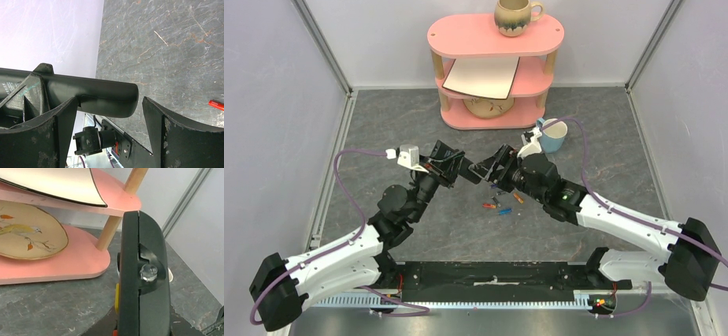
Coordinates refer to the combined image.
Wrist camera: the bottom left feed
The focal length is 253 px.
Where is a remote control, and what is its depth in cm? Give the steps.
Position in the image: (143, 301)
Edges: (118, 313), (170, 315)
Apparent span = √((170 - 118)² + (315 - 313)²) = 52 px
Real span ≈ 1.7 cm
Depth = focal length · real span / apparent span = 253 · 1.7 / 52 = 8.3 cm
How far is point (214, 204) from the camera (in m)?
0.869
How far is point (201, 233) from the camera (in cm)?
90.7
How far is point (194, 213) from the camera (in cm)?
92.5
